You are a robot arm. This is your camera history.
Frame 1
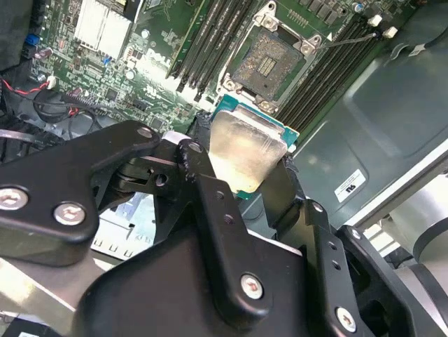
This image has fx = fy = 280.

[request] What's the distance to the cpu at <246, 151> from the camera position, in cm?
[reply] 14.5
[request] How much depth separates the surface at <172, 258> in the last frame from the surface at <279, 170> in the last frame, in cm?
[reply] 8.0
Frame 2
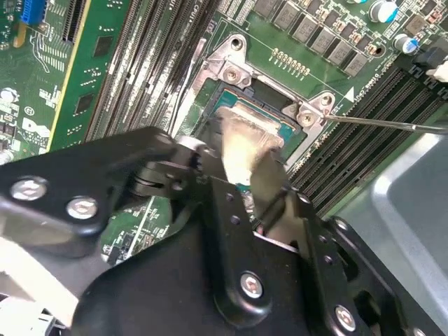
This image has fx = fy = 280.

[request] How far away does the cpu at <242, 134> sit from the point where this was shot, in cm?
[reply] 14.6
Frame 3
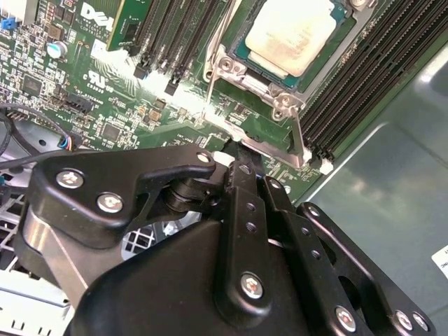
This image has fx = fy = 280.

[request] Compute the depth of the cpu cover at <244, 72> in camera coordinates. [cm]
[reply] 17.8
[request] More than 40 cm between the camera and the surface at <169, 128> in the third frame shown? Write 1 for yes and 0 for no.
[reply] 0
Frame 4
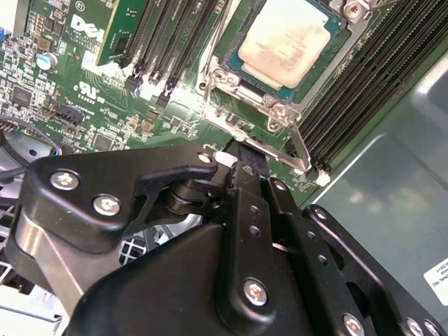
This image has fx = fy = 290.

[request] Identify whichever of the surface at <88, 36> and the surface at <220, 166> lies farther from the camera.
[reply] surface at <88, 36>
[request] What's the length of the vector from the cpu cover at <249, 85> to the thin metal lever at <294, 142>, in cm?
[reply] 5.0
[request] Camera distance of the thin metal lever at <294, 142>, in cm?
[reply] 19.9
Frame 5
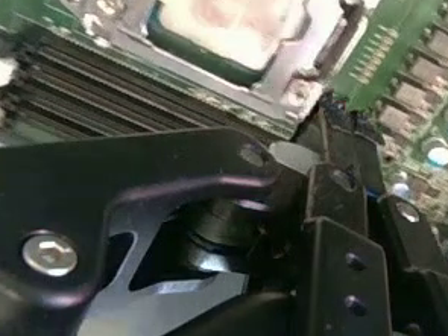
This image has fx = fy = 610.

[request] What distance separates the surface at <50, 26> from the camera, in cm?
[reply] 21.2
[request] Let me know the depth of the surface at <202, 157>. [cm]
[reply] 10.4
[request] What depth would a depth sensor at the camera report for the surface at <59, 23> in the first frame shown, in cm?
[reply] 26.9
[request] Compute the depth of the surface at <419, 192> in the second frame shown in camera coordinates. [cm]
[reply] 15.2
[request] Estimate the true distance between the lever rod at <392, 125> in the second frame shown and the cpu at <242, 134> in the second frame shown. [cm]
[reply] 6.8
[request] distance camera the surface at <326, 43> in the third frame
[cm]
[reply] 17.0
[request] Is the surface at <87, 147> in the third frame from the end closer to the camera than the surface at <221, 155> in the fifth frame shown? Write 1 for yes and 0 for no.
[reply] 0
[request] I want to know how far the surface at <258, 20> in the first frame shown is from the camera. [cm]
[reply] 26.3
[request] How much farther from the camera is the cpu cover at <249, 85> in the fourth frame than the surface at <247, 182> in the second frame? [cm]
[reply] 2.4
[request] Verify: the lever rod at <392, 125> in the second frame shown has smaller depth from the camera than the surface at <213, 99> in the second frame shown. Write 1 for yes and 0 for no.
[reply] 1
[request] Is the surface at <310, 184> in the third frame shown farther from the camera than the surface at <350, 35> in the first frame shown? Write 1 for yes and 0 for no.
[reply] 0
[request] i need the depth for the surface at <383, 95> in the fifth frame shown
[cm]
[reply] 21.1
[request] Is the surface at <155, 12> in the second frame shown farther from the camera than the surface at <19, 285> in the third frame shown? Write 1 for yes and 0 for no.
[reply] 0
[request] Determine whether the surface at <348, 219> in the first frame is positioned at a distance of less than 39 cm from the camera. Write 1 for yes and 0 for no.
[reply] 1
